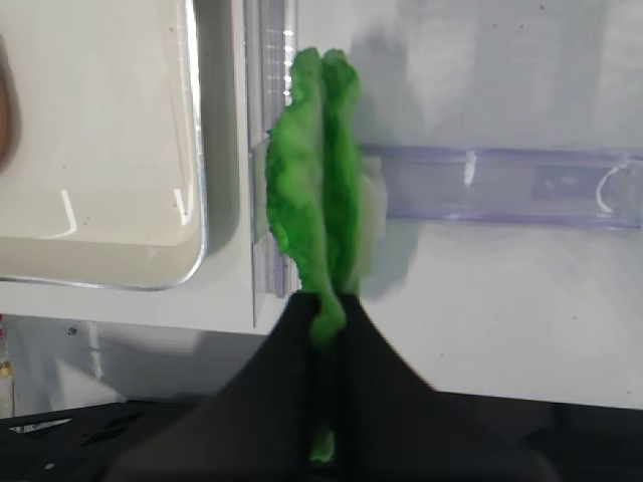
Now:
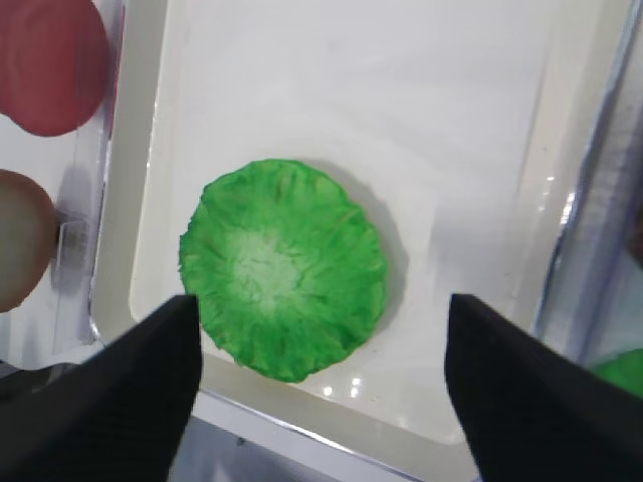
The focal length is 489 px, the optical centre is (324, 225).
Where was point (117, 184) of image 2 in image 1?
out of view
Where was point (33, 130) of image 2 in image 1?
out of view
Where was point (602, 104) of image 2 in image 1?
out of view
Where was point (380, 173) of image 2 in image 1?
out of view
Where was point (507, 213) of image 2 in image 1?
out of view
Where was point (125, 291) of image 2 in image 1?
out of view
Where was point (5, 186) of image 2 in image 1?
out of view
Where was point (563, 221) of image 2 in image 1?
out of view
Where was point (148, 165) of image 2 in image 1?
out of view
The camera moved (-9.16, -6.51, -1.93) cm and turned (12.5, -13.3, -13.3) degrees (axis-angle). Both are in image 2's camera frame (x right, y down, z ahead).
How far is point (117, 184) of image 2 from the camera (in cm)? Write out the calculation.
Match in image 1: out of view, so can't triangulate
Depth ≈ 30.0 cm
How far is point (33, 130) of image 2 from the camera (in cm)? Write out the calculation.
Match in image 1: out of view, so can't triangulate
Depth ≈ 27.1 cm
